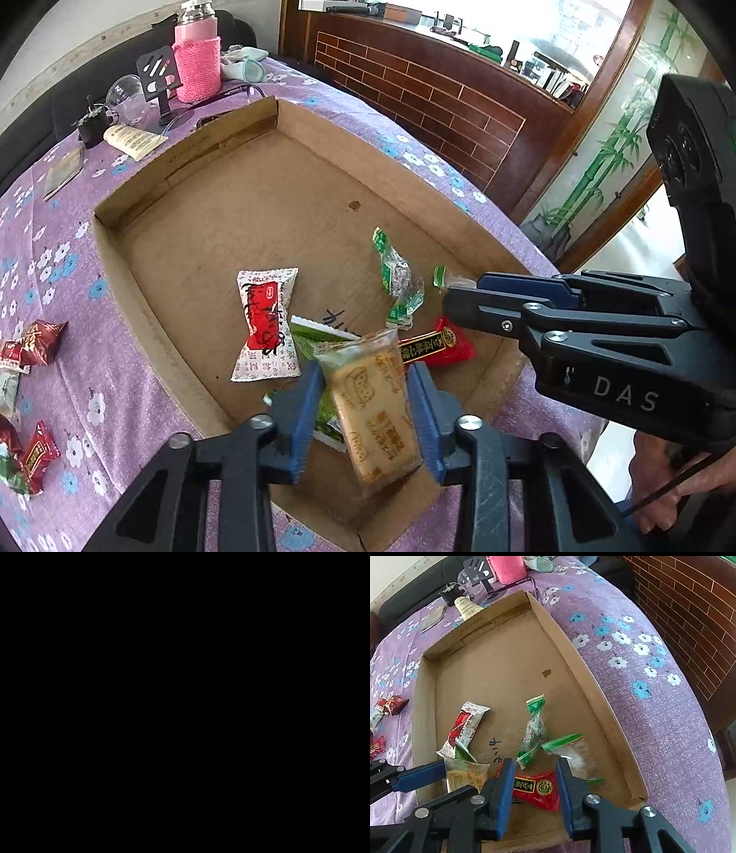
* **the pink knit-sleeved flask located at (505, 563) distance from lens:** 0.359 metres
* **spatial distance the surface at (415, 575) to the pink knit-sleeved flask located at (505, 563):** 1.536 metres
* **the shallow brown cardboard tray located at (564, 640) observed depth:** 0.189 metres
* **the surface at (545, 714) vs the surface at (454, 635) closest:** the surface at (545, 714)
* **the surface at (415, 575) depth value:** 1.047 metres
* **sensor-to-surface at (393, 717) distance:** 0.277 metres
